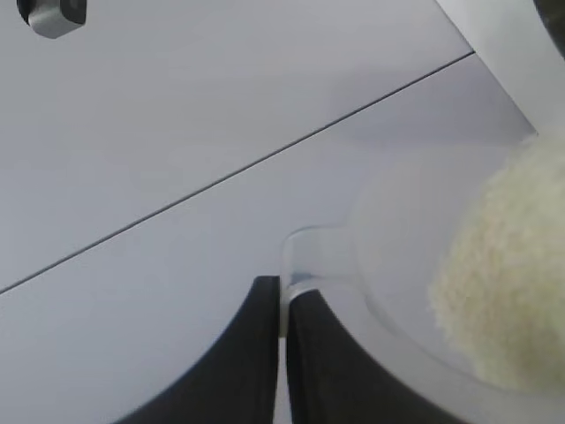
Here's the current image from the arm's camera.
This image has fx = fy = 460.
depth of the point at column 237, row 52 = 489 mm
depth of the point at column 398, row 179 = 436 mm
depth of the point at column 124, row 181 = 449 mm
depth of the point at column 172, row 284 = 418 mm
